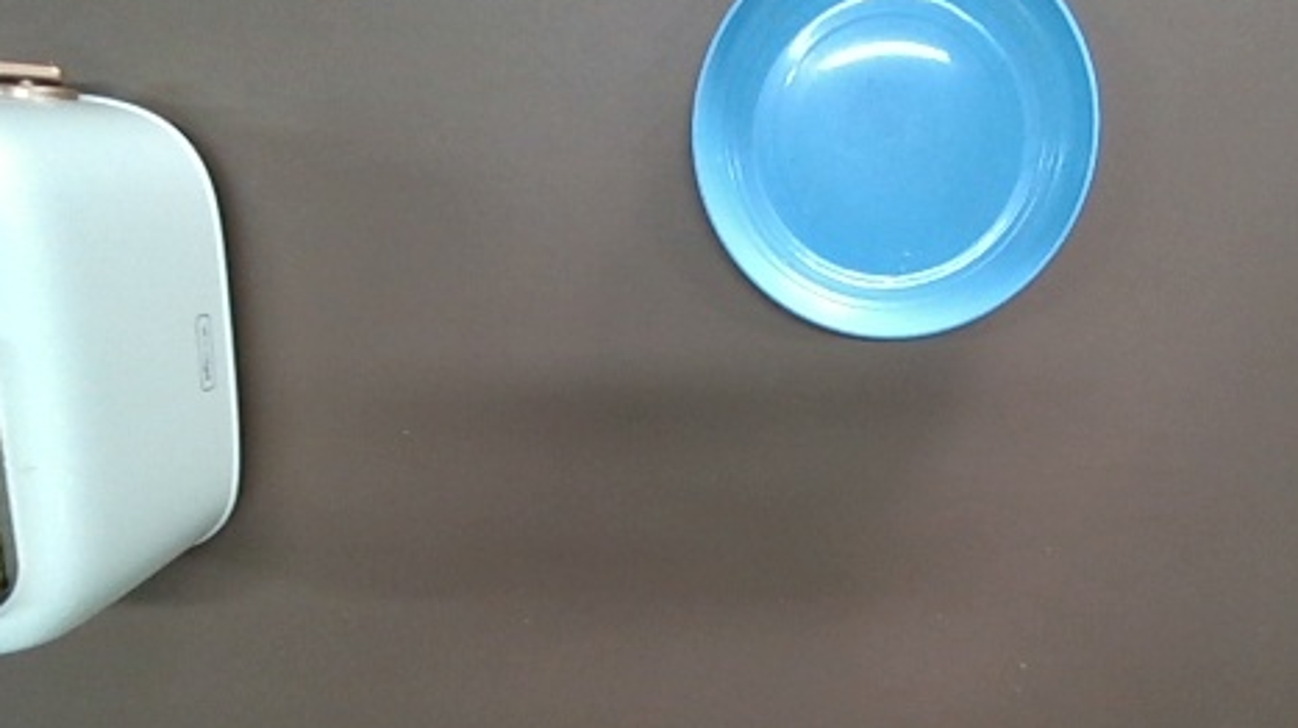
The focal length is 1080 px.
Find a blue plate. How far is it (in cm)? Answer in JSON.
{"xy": [896, 98], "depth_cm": 53.8}
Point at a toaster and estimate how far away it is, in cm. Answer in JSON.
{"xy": [31, 204], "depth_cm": 40.5}
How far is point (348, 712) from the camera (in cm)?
63.3
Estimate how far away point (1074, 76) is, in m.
0.522
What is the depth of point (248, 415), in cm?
57.9
